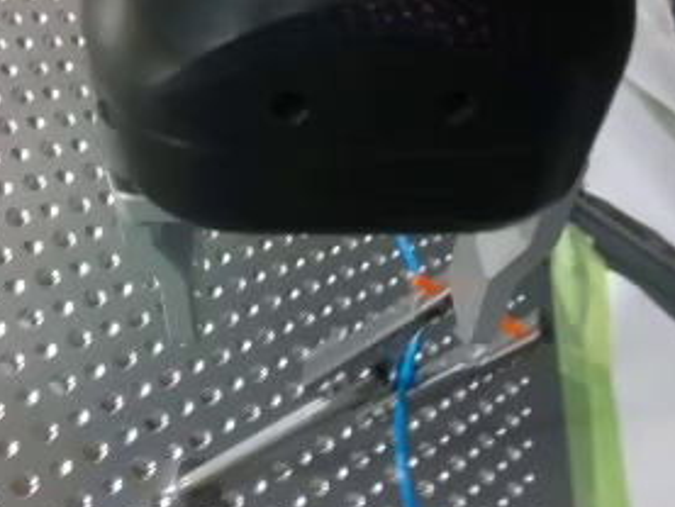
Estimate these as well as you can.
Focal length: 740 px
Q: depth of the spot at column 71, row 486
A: About 25.6 centimetres.
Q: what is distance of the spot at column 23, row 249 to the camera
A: Roughly 28.8 centimetres.
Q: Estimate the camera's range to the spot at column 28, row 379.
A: 26.5 centimetres, roughly.
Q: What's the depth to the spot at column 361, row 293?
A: 39.5 centimetres or so.
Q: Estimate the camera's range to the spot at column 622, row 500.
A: It's 44.4 centimetres away.
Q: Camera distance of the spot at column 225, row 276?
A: Depth: 34.4 centimetres.
